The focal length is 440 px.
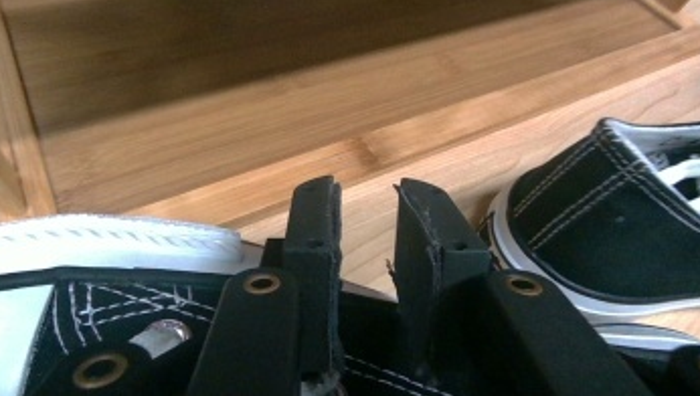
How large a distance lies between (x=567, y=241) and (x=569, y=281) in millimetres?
17

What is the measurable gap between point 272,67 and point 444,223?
0.583 ft

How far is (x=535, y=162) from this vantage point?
0.791 ft

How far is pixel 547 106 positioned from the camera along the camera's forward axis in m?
0.260

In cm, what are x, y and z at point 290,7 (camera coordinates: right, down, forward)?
(-3.7, -11.8, 27.0)

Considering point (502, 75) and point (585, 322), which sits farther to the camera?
point (502, 75)

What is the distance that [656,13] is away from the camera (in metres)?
0.344

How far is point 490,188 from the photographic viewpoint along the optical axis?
8.84 inches

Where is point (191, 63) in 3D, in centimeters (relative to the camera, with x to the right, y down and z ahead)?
(-8.4, -7.1, 22.7)

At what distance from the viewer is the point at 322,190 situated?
10.1 cm

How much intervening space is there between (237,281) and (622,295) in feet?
0.500

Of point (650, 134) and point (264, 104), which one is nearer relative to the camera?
point (650, 134)

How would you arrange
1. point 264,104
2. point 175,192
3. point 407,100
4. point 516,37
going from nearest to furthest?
point 175,192 < point 264,104 < point 407,100 < point 516,37

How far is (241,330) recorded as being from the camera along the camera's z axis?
6.1cm

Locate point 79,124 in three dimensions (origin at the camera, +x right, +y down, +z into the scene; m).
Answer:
(-0.123, -0.034, 0.192)

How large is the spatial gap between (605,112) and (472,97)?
9.0cm

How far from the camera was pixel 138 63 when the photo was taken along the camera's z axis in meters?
0.219

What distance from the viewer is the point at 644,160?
5.38 inches

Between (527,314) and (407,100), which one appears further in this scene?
(407,100)

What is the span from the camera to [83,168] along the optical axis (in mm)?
180

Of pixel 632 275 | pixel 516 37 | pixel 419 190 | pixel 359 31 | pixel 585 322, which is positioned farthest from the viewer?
pixel 516 37

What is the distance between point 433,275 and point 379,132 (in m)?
0.145

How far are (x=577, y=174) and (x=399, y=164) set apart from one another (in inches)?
3.34
